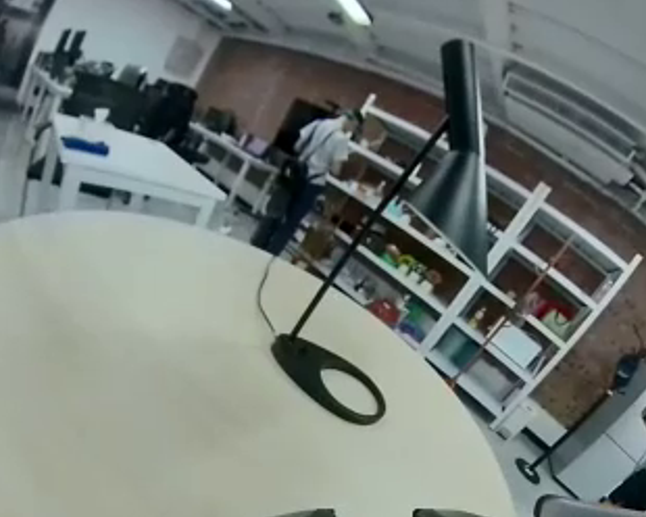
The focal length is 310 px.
Under 5 meters from the camera, the surface at 305,174? Answer yes or no. Answer: yes
How much deeper does the surface at 253,146 sit in the image than the surface at 499,128? Reply in plain English. Answer: 1.5 meters farther.
Give the 3D distance separating the surface at 642,278 and the surface at 138,232. Reply in plain English. Answer: My estimate is 3.8 meters.
